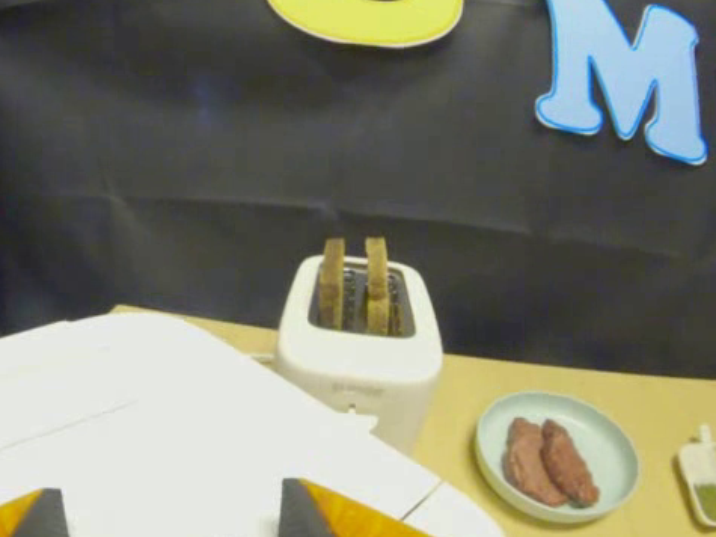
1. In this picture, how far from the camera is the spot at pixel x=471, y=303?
754mm.
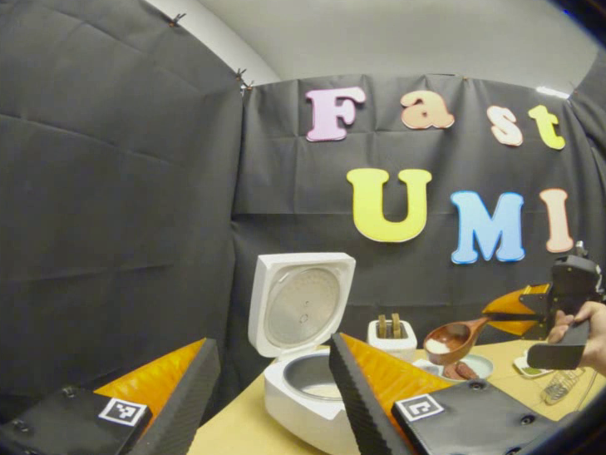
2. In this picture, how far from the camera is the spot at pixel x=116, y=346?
606mm.
